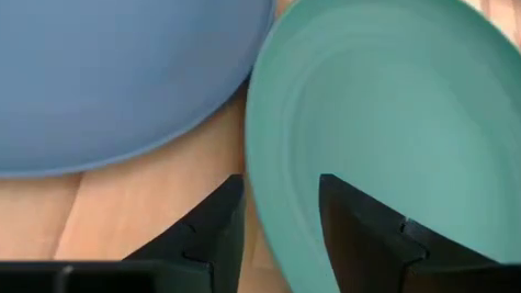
The end effector points straight at the blue plate at (86, 29) after shifting 99 mm left and 38 mm up.
Measured against the claw, the green plate at (400, 102) lies right.
